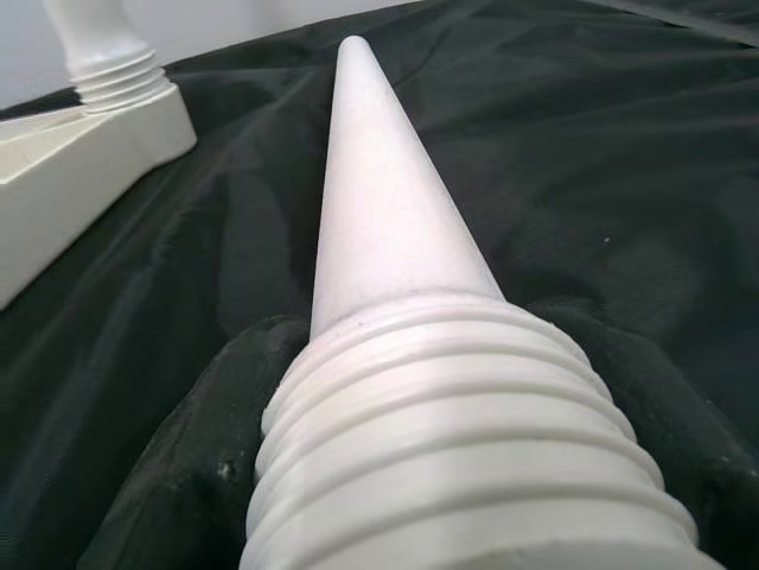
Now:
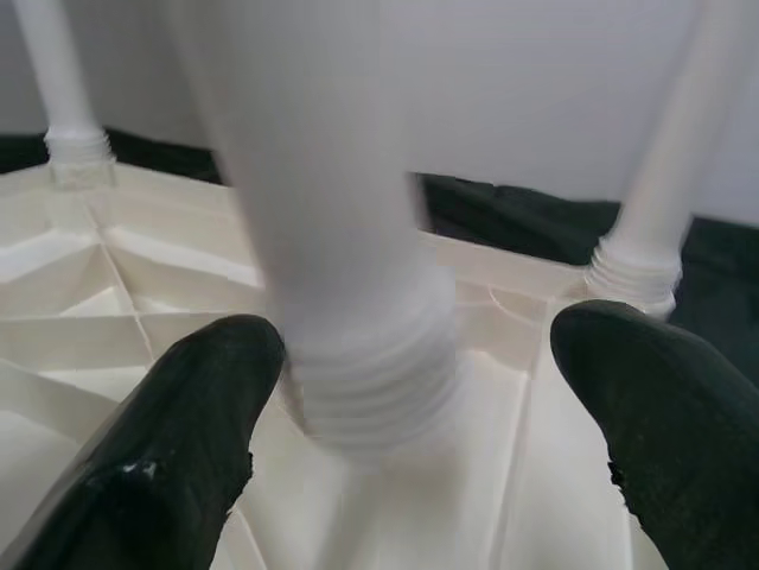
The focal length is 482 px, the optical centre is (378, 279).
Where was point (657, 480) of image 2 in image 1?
on the gripper
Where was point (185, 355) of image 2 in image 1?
on the gripper
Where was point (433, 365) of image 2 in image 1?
out of view
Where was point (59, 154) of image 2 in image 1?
out of view
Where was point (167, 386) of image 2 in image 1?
on the gripper
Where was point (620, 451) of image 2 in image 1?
on the gripper
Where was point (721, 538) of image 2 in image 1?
on the gripper
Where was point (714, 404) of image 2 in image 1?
on the gripper
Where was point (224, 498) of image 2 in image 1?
on the gripper
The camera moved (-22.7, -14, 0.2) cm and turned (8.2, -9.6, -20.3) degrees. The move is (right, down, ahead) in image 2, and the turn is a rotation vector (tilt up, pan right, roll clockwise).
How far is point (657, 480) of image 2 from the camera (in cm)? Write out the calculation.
Match in image 1: it moves with the camera, so can't triangulate
Estimated depth: about 7.0 cm
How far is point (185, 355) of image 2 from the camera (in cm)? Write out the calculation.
Match in image 1: it moves with the camera, so can't triangulate
Estimated depth: about 7.3 cm
